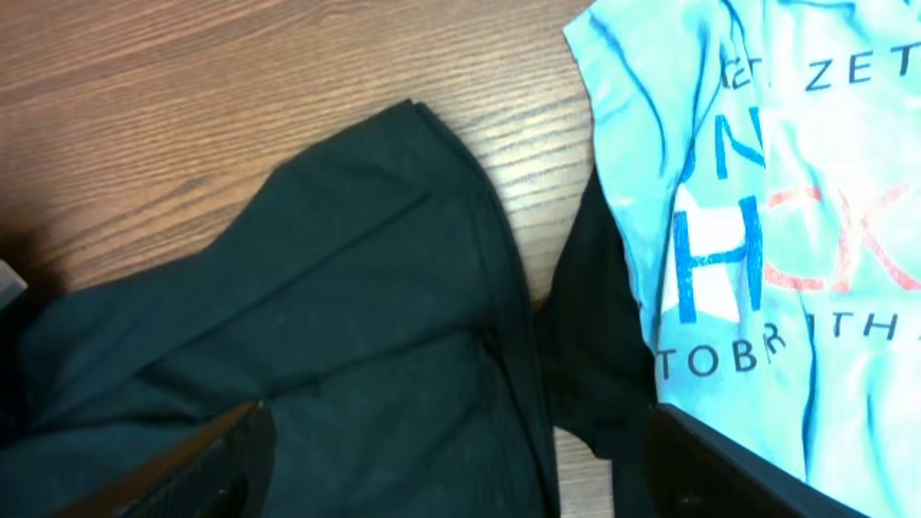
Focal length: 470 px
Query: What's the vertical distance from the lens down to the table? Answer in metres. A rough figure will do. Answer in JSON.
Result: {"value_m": 0.29}
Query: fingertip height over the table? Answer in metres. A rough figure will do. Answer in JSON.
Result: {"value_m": 0.20}
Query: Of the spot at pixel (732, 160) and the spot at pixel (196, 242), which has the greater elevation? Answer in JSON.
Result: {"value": "spot at pixel (732, 160)"}
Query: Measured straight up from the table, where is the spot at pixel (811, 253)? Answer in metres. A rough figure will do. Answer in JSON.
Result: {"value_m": 0.02}
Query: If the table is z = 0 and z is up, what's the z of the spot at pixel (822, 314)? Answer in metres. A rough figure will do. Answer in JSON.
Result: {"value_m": 0.02}
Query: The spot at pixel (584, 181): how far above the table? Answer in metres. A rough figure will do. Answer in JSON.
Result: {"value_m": 0.00}
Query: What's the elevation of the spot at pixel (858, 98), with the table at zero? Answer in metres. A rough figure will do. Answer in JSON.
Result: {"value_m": 0.02}
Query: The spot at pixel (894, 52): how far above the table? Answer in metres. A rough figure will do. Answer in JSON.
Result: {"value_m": 0.03}
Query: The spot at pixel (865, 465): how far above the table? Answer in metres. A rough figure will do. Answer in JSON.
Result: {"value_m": 0.02}
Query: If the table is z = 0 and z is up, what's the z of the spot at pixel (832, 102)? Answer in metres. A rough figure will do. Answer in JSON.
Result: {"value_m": 0.02}
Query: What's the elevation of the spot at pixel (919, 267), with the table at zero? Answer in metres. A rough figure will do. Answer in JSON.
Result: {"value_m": 0.02}
